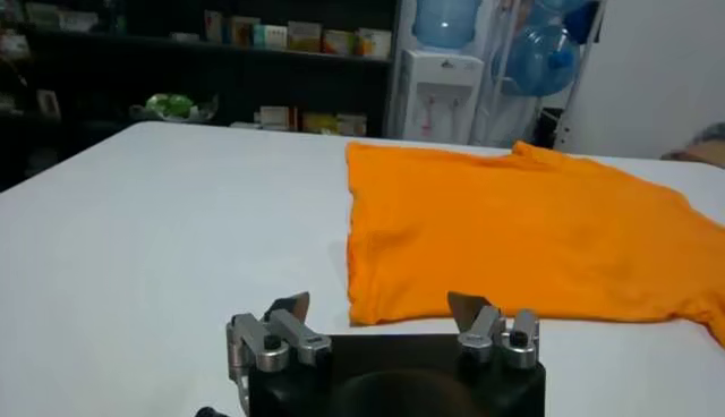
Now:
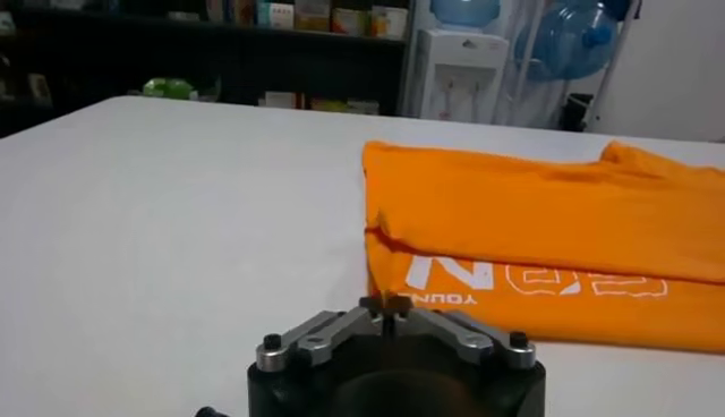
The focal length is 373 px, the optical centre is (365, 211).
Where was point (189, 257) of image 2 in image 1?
[221, 249]
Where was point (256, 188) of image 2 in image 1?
[263, 200]
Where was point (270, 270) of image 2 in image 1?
[277, 257]
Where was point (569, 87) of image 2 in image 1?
[541, 103]
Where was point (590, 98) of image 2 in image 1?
[560, 112]
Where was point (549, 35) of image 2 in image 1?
[520, 56]
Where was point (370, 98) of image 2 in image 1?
[359, 110]
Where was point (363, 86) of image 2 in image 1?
[351, 101]
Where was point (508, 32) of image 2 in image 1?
[485, 51]
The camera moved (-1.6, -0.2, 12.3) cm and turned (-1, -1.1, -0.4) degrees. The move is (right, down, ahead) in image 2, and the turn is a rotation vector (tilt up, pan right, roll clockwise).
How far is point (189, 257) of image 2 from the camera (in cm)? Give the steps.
Same point in image 1: (221, 249)
Lens distortion: small
Without the rotation = (221, 249) rotated by (1, 1.1, 0.4) degrees = (229, 241)
Parallax in x = 229 − 189 = 40 px
Pixels from centre = 229 − 365 = -136 px
Depth = (focal length × move right − pixels from centre × move ahead) / parallax = (373 × (-1.6) − (-136) × 12.3) / 40 = (-596.8 − (-1672.8)) / 40 = 1076 / 40 = 26.9 cm
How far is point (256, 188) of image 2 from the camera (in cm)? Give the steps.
Same point in image 1: (263, 200)
Lens distortion: small
Without the rotation = (263, 200) rotated by (1, 1.1, 0.4) degrees = (271, 193)
Parallax in x = 271 − 256 = 15 px
Pixels from centre = 271 − 365 = -94 px
Depth = (focal length × move right − pixels from centre × move ahead) / parallax = (373 × (-1.6) − (-94) × 12.3) / 15 = (-596.8 − (-1156.2)) / 15 = 559.4 / 15 = 37.3 cm
